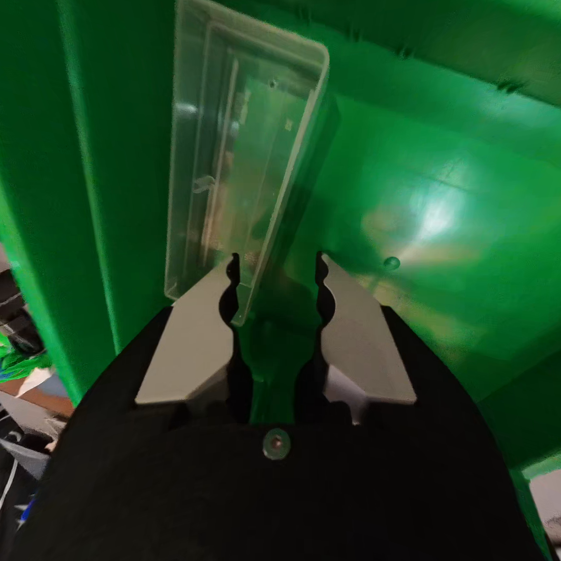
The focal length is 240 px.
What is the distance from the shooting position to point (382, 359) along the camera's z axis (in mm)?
73

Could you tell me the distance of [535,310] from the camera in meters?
0.149

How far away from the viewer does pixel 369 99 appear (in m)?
0.114

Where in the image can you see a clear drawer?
[240, 157]

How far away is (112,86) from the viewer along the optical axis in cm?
7.6

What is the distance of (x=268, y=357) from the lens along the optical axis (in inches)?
7.13

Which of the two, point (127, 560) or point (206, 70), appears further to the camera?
point (206, 70)

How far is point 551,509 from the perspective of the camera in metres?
0.266

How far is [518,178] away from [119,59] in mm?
177

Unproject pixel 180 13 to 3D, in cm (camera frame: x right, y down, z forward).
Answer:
(-3.7, -9.8, 8.7)

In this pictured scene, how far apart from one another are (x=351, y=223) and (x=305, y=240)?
0.031 meters

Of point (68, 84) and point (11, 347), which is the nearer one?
point (68, 84)

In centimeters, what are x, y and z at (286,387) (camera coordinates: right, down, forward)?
(0.4, 7.6, 16.6)

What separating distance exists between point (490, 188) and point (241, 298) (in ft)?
0.558

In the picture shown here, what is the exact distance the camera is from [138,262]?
122 millimetres

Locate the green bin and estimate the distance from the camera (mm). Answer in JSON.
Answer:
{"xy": [425, 152], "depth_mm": 121}

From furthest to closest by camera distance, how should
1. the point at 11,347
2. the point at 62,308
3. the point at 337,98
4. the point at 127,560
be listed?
the point at 11,347 → the point at 337,98 → the point at 62,308 → the point at 127,560

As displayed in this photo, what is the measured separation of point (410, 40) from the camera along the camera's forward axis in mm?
93

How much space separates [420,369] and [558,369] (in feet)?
0.561
